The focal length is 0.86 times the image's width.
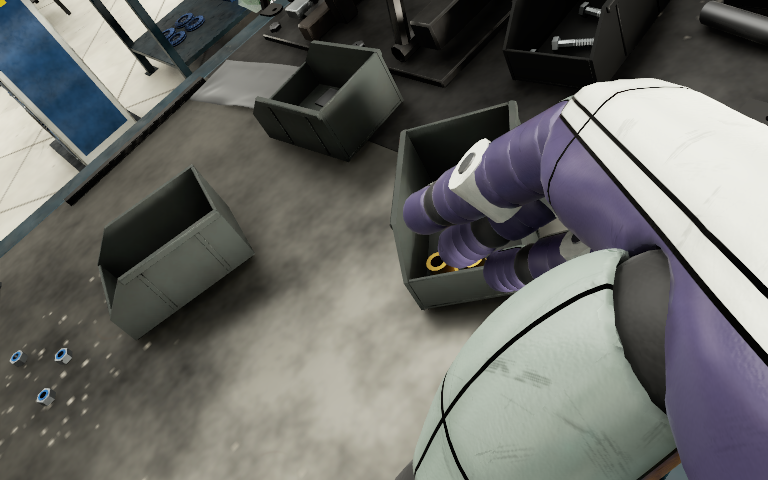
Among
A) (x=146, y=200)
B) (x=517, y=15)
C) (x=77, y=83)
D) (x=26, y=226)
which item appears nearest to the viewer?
(x=517, y=15)

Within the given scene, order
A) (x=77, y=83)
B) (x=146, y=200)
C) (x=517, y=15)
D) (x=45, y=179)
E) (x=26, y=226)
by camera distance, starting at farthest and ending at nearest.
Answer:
(x=45, y=179) > (x=77, y=83) > (x=26, y=226) > (x=146, y=200) > (x=517, y=15)

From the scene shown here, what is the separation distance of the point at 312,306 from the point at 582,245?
0.536m

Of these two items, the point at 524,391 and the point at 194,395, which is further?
the point at 194,395

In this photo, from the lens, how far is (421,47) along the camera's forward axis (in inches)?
35.47

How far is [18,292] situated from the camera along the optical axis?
37.44 inches

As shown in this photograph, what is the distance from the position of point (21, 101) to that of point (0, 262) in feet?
7.317

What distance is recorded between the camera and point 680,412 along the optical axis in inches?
2.75

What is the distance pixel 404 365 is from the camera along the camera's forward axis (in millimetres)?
597

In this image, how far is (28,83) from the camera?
290.3 centimetres

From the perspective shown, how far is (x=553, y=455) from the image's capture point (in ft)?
0.268

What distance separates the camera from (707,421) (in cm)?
6.5

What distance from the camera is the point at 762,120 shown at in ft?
1.973

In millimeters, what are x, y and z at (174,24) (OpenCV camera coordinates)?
(-1107, -1139, 3521)

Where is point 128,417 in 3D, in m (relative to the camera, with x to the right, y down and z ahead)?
(-0.268, 0.186, 0.699)

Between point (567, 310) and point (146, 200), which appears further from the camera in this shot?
point (146, 200)

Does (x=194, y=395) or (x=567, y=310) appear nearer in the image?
(x=567, y=310)

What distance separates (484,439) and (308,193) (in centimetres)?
74.4

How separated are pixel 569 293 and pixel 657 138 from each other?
28mm

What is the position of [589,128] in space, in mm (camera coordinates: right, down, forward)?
(34, -19, 111)

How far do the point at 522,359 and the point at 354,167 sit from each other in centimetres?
73.9

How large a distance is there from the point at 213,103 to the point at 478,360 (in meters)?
1.049

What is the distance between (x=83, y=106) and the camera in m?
3.081
